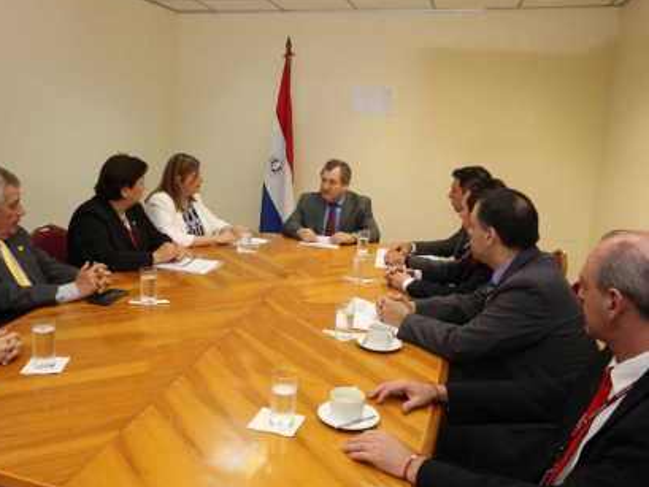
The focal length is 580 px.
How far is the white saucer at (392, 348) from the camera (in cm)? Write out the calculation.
Edges: (353, 340), (403, 344)
Real span ≈ 17.9 cm
Span in the image = √((403 − 353)² + (344 − 340)²) = 50 px
Distance = focal length × real span / span in the image = 580 × 17.9 / 50 = 207.6 cm
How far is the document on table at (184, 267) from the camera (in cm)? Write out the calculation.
Edges: (155, 266), (222, 262)
Real span ≈ 36.8 cm
Span in the image = √((222 − 155)² + (266 − 262)²) = 67 px
Distance = focal length × real span / span in the image = 580 × 36.8 / 67 = 318.6 cm
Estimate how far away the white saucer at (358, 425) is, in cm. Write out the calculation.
Edges: (316, 414), (379, 418)
Real span ≈ 16.6 cm
Span in the image = √((379 − 316)² + (418 − 414)²) = 63 px
Distance = focal length × real span / span in the image = 580 × 16.6 / 63 = 152.8 cm
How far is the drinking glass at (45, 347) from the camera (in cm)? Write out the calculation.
Edges: (43, 319), (44, 369)
Real span ≈ 15.4 cm
Span in the image = √((44 − 43)² + (369 − 319)²) = 50 px
Distance = focal length × real span / span in the image = 580 × 15.4 / 50 = 178.6 cm
